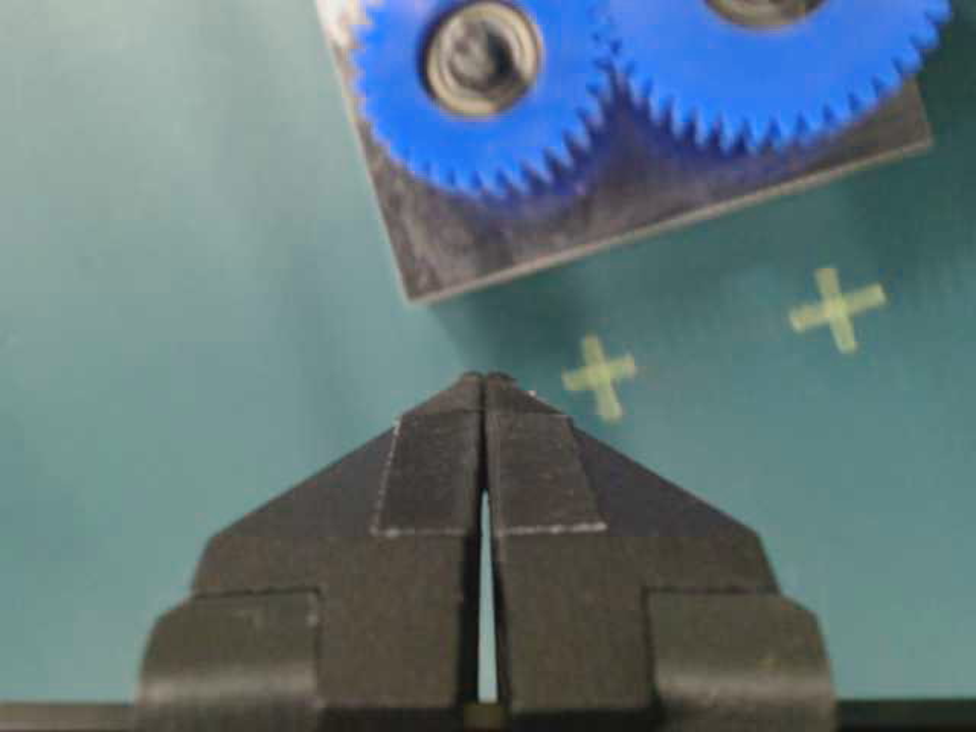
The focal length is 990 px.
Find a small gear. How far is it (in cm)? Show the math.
Pixel: (482, 92)
Edge pixels: (360, 98), (607, 98)
Span in the image = 607 - 360 = 247 px
True span ≈ 5.9 cm
Depth = focal length × true span / span in the image = 990 × 5.9 / 247 = 23.6 cm
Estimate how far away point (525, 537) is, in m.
0.10
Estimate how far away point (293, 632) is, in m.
0.08
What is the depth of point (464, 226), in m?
0.28
